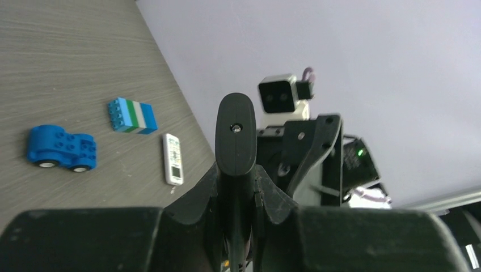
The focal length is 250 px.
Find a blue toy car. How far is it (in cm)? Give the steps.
Location: (61, 148)
Opposite edges: (60, 166), (64, 130)
Size in pixels = sqrt((64 - 60)^2 + (166 - 130)^2) = 36 px
Physical size: about 5.4 cm
Depth = focal length * physical size / size in pixels = 250 * 5.4 / 36 = 37.5 cm
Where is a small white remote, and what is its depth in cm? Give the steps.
Location: (173, 158)
Opposite edges: (170, 134), (175, 185)
Size in pixels = sqrt((175 - 170)^2 + (185 - 134)^2) = 51 px
Physical size: about 13.4 cm
Depth = focal length * physical size / size in pixels = 250 * 13.4 / 51 = 65.7 cm
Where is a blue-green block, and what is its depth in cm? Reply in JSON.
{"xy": [132, 115], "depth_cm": 52.0}
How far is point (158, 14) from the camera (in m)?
0.799
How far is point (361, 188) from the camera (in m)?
0.441
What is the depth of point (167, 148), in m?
0.606
